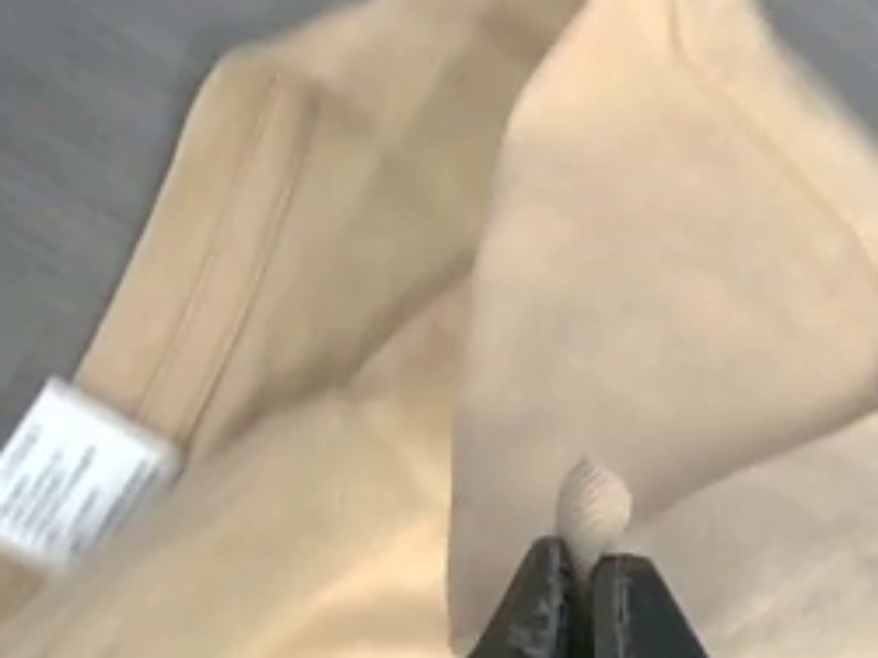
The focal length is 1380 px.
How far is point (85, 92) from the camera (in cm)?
26.9
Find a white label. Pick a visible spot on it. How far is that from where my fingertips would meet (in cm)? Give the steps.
Where the fingertips would meet: pixel (591, 585), depth ≈ 14.9 cm
White label: pixel (61, 470), depth ≈ 26.8 cm
Forward = object depth − fingertip depth = 26.8 − 14.9 = 11.9 cm
Right of the fingertips ≈ -10.6 cm
Down from the fingertips ≈ -0.8 cm
Distance = √(forward² + right² + down²) = √(11.9² + (-10.6)² + (-0.8)²) = 16.0 cm
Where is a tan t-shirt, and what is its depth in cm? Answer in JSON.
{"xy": [690, 271], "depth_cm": 30.9}
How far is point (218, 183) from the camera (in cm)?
27.8
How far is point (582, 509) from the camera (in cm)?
15.4
